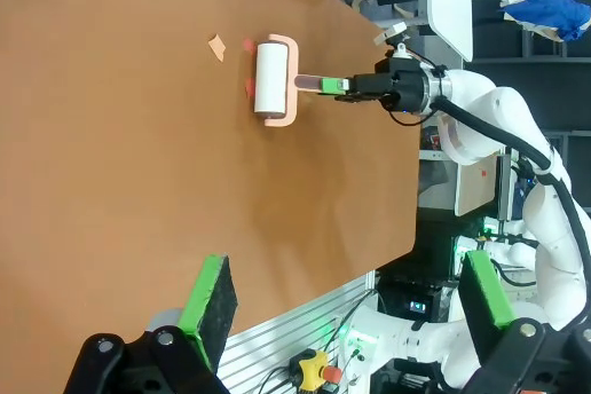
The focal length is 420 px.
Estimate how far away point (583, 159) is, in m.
3.477
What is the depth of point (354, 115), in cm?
86.1
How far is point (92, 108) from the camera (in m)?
0.371
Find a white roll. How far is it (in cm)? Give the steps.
Pixel: (272, 56)
Opposite edges: (269, 117), (273, 43)
Span in the image = √((273 - 269)² + (117 - 43)²) = 74 px
Actual span ≈ 10.8 cm
Distance from the camera = focal length · actual span / span in the image = 420 · 10.8 / 74 = 61.3 cm
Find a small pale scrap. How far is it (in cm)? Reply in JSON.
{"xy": [217, 44], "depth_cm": 52.3}
